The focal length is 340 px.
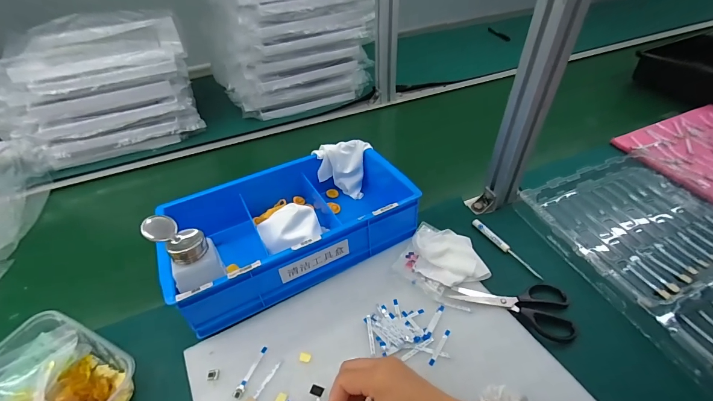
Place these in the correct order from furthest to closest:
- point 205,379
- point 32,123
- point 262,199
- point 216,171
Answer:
point 216,171
point 32,123
point 262,199
point 205,379

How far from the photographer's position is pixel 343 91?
897mm

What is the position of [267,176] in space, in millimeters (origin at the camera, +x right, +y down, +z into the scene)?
(-151, -41, 576)

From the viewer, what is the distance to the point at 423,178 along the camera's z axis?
0.878 m

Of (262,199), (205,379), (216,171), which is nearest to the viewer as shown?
(205,379)

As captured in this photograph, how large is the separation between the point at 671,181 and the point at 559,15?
1.407 ft

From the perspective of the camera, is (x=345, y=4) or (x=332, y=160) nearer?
(x=332, y=160)

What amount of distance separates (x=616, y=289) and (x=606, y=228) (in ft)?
0.418

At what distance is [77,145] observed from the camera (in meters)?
0.686

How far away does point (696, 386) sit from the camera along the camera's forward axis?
365 millimetres

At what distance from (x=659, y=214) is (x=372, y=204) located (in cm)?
46.6

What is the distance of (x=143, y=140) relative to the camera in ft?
2.398

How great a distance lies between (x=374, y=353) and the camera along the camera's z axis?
1.321 ft

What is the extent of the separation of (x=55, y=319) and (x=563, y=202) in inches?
29.49

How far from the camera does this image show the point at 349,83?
850 mm

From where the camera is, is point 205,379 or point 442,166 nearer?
point 205,379

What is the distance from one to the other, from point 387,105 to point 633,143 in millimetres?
534

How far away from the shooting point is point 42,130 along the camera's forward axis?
2.151 ft

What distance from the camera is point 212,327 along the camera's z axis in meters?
0.426

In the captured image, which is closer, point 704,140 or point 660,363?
point 660,363

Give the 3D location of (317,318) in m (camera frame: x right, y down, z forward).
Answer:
(-0.050, 0.151, 0.431)

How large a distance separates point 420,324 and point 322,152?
325 millimetres

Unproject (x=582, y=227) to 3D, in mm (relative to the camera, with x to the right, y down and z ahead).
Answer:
(367, 43, 540)
